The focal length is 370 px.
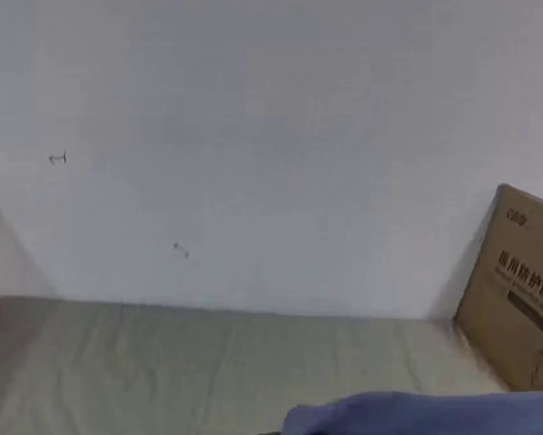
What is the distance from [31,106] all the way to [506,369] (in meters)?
1.460

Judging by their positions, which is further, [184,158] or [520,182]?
[520,182]

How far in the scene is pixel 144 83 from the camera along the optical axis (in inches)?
32.15

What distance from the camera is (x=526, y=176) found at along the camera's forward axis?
1.040 meters

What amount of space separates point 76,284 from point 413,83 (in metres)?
1.055

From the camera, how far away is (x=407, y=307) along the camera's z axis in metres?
1.130

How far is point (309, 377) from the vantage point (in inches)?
31.07

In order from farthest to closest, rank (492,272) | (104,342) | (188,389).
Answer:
(492,272) > (104,342) > (188,389)

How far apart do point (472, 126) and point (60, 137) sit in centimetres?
109.4

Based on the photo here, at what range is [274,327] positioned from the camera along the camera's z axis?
38.03 inches

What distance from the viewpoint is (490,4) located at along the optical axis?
83.8 centimetres

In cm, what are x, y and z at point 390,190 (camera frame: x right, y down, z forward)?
(32.6, -7.9, 99.1)

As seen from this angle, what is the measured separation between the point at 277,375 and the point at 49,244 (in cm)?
69.0

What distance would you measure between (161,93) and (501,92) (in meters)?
0.931

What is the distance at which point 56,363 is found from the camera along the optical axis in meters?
0.689

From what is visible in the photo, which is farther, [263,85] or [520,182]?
[520,182]

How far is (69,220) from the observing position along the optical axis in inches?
34.85

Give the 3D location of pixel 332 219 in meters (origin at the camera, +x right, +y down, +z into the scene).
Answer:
(0.162, 0.003, 0.994)

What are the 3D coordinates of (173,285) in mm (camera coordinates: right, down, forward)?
(-270, 180, 987)

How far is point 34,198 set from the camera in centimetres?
85.1

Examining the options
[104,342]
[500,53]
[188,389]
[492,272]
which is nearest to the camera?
[188,389]

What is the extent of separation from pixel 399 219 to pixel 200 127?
595mm
